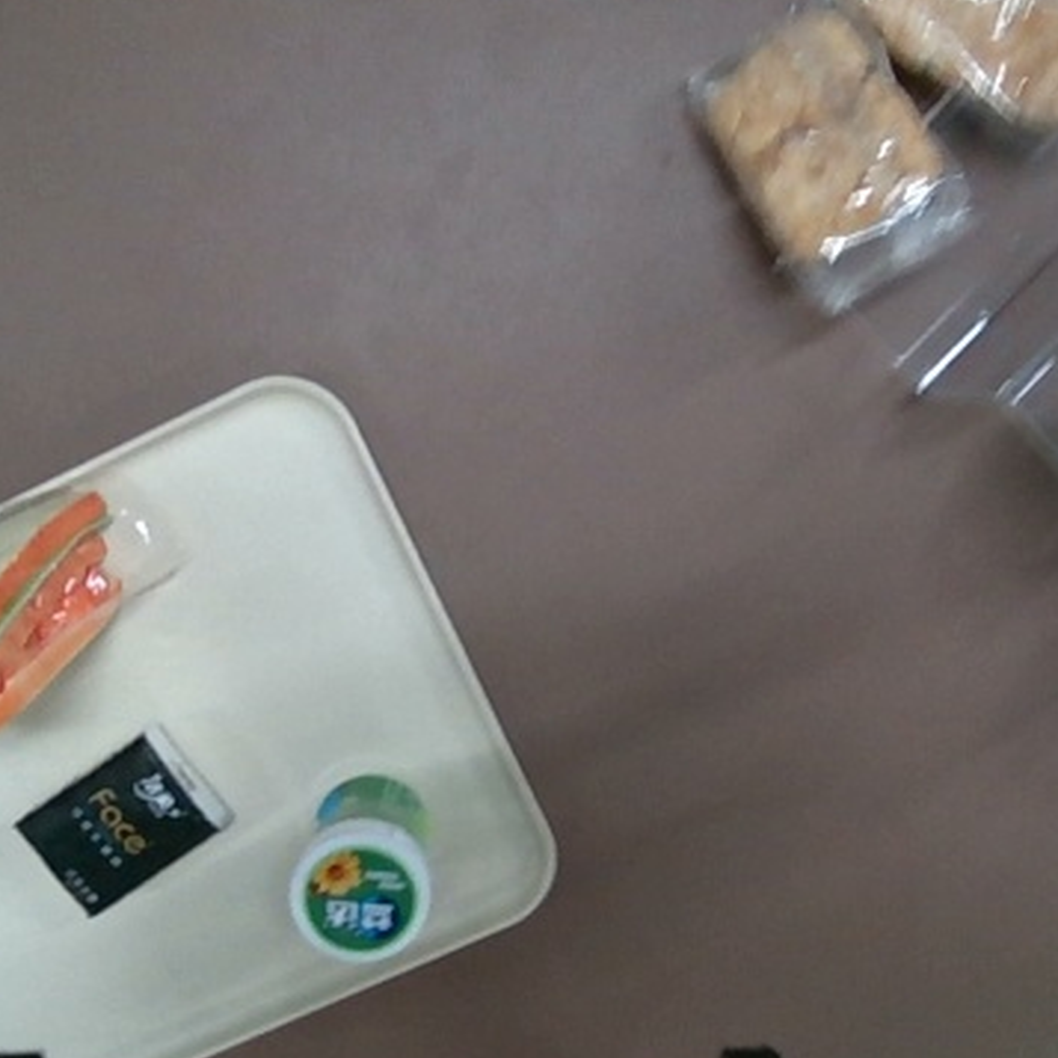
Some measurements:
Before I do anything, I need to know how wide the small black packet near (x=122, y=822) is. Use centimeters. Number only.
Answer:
7.1
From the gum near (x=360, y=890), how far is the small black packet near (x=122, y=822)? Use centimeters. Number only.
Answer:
11.8
